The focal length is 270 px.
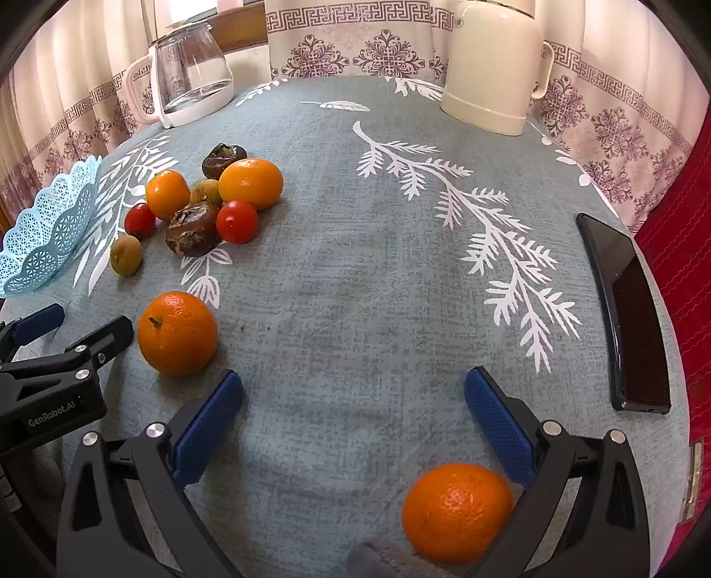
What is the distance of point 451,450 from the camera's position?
9.0cm

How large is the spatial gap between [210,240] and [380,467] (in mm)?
151

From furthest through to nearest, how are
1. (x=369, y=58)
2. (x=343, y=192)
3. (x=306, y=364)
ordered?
(x=369, y=58) → (x=343, y=192) → (x=306, y=364)

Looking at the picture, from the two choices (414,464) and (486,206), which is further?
(486,206)

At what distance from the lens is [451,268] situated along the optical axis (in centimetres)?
14.0

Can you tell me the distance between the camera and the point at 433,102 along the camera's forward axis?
327mm

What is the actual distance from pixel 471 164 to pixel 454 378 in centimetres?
18.9

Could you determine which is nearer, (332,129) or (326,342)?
(326,342)

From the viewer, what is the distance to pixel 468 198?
0.176 m

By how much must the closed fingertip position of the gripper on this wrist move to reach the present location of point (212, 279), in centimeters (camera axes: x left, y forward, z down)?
(8.0, 1.1, -4.4)

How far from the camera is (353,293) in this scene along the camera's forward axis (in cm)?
13.2

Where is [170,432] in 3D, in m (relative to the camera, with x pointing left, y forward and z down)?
(0.055, 0.061, 0.042)

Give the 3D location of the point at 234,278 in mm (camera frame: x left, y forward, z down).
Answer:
(65, 140, -8)

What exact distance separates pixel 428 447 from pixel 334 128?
27.6cm

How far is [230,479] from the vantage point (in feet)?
0.264

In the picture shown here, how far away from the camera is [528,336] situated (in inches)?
4.55

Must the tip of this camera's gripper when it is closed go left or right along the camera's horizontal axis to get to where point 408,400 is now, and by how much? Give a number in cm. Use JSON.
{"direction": "right", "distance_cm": 2.1}

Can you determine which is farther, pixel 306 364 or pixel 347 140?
pixel 347 140

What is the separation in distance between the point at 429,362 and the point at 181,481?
0.103m

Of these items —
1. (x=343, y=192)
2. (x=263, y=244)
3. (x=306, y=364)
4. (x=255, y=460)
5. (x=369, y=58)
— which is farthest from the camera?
(x=369, y=58)

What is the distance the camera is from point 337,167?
199 mm

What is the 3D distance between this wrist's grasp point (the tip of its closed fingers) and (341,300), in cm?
3.4

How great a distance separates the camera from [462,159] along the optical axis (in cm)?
21.0

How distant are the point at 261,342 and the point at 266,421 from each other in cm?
3.7

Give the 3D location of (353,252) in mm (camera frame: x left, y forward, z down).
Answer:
(0, 147, -22)

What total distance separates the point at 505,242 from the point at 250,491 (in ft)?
0.612

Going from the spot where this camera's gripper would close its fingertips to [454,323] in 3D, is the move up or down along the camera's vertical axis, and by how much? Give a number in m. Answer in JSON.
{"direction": "up", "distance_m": 0.022}
